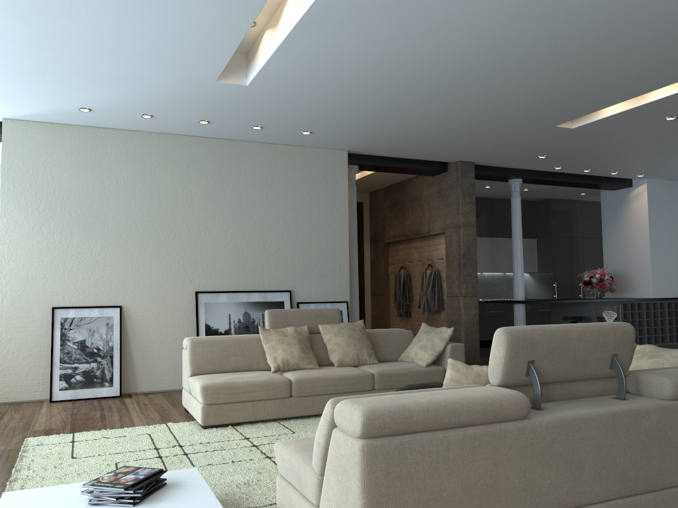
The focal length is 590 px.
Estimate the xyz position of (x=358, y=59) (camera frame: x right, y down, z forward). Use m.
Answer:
(0.16, -1.58, 4.79)

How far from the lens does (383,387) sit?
5355 millimetres

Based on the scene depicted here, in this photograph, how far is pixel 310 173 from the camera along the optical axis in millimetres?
7596

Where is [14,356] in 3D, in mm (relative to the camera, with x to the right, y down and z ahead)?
(-3389, 1067, 6126)

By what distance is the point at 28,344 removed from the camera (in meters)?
6.18

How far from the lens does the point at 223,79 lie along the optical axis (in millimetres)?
5268

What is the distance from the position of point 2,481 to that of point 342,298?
4.70 m

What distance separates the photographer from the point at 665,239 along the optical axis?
1020cm

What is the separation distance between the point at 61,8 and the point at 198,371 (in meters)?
3.04

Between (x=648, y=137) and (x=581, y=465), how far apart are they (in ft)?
20.4

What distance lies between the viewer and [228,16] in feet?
13.2

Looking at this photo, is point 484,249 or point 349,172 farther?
point 484,249

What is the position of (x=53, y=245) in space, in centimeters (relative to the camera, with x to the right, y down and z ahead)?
(-308, -9, 634)

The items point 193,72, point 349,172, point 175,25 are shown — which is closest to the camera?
point 175,25

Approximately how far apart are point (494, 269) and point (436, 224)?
11.3ft

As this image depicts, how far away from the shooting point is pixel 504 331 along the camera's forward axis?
2529 millimetres

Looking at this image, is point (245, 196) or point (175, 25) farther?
point (245, 196)

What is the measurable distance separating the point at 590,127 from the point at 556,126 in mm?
425

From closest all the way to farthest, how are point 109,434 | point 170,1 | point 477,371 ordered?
point 477,371 < point 170,1 < point 109,434

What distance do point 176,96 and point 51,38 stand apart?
142 cm

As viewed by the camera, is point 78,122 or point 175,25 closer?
point 175,25

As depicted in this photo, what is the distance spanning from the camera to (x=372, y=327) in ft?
36.1

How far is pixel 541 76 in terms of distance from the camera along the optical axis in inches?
205
